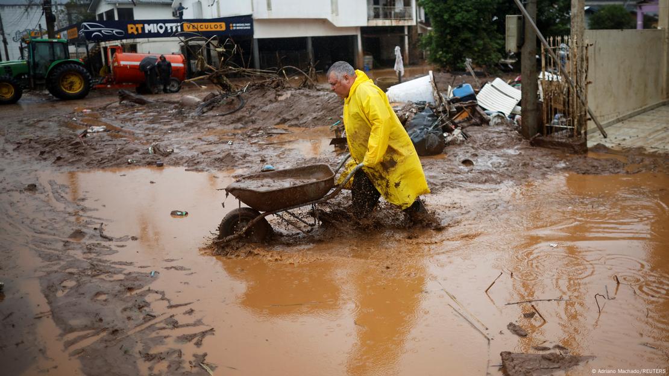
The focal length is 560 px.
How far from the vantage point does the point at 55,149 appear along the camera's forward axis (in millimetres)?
10906

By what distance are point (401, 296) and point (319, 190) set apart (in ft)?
4.31

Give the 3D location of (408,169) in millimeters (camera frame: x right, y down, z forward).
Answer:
(693, -172, 5270)

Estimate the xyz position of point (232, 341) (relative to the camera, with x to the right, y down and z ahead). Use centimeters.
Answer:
(-68, 103, 375)

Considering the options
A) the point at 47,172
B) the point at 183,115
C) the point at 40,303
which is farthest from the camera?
the point at 183,115

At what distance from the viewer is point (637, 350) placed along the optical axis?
3.40m

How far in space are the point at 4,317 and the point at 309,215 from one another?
115 inches

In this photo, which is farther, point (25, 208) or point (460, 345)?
point (25, 208)

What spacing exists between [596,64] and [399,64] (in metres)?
7.92

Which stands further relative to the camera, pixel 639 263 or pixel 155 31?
pixel 155 31

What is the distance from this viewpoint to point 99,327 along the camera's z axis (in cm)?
392

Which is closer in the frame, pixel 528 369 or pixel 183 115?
pixel 528 369

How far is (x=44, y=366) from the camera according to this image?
136 inches

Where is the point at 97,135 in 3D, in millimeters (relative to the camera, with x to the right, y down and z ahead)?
(-5381, -1197, 12742)

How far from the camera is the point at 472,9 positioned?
2297cm

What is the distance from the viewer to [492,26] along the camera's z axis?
24.3m

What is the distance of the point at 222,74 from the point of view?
16188mm

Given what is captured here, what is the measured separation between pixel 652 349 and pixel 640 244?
196 cm

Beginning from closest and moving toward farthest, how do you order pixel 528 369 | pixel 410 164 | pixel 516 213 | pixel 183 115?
pixel 528 369
pixel 410 164
pixel 516 213
pixel 183 115

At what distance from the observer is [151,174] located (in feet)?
29.5

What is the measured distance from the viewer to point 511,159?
28.2 feet

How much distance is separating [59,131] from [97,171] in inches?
203

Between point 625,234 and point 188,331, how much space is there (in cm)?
411
